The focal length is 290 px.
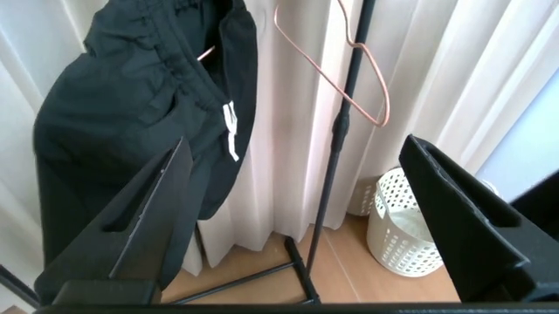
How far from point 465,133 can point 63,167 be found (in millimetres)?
1339

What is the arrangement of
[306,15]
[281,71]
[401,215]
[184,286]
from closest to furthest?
[306,15]
[281,71]
[184,286]
[401,215]

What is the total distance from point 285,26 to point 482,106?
0.87m

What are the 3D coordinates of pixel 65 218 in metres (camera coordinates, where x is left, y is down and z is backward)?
(0.235, 0.068, -0.318)

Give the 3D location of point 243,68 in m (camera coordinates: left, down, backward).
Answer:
(0.063, -0.173, -0.551)

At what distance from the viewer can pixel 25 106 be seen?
560mm

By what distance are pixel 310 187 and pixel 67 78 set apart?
0.91 m

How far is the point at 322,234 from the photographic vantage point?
1.38 meters

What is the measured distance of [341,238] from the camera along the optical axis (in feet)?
4.50

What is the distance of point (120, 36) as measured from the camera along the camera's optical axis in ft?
1.02

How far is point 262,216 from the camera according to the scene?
112.0 cm

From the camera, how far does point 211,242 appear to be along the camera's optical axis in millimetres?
1084

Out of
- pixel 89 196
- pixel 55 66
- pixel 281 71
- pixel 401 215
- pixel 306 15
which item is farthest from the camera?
pixel 401 215

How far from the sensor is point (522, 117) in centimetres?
121.8

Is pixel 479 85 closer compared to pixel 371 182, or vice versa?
pixel 479 85

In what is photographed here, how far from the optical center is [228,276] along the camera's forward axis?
1.21 meters

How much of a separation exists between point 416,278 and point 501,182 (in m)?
0.64

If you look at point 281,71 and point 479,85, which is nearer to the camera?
point 281,71

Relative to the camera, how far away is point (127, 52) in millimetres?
327

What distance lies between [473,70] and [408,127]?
269mm

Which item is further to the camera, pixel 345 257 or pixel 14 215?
pixel 345 257

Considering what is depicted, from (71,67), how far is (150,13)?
0.11 metres

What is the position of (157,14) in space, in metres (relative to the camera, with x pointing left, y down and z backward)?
(0.139, -0.170, -0.334)
